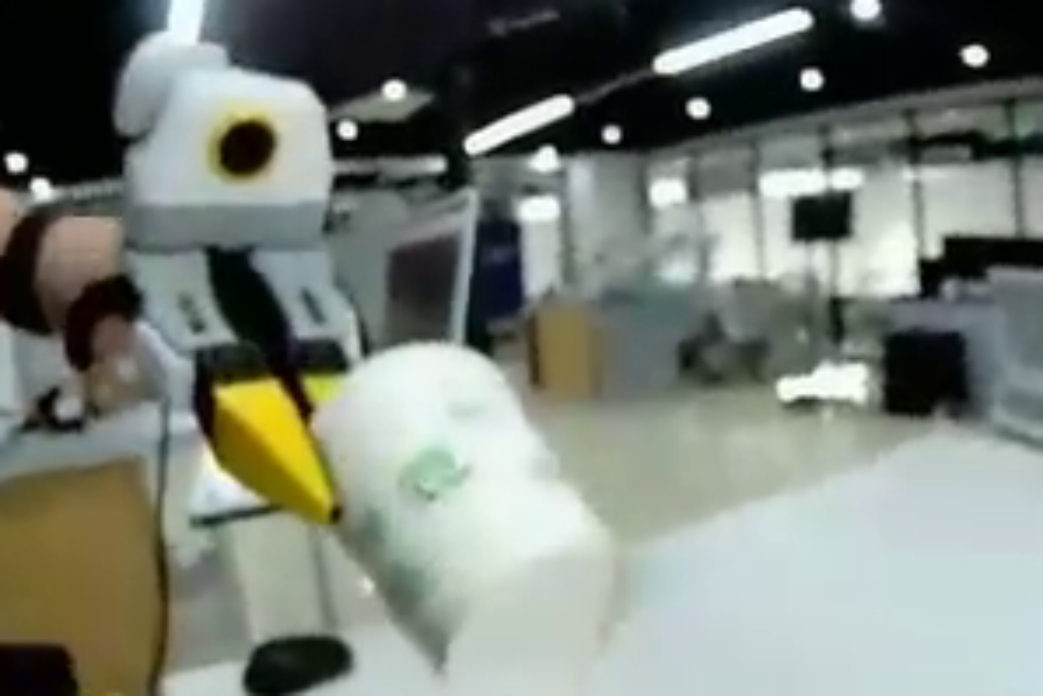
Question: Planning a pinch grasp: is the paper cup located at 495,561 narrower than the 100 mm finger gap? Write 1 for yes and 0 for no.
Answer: 1

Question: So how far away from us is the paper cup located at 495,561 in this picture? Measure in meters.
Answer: 0.161

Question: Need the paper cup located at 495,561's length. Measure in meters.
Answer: 0.101

